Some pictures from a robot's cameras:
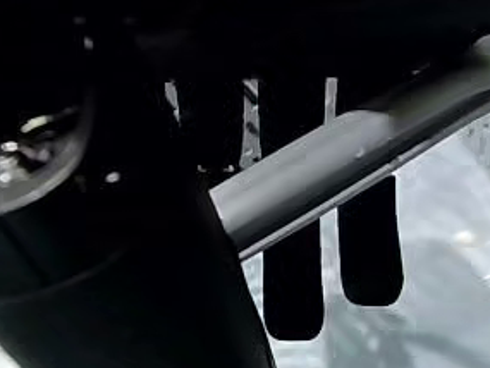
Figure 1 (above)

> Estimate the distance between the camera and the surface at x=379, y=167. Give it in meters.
Around 0.089 m
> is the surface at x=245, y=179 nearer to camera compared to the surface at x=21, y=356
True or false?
False
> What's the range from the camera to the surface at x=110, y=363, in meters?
Around 0.064 m
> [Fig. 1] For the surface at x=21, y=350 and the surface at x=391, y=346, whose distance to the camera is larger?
The surface at x=391, y=346
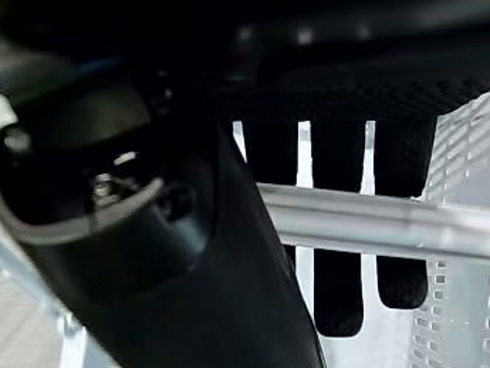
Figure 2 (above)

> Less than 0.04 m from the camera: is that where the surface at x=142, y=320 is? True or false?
False
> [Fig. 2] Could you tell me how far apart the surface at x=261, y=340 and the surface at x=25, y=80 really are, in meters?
Around 0.050 m
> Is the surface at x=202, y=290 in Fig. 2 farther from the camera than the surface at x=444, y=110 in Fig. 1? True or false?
False
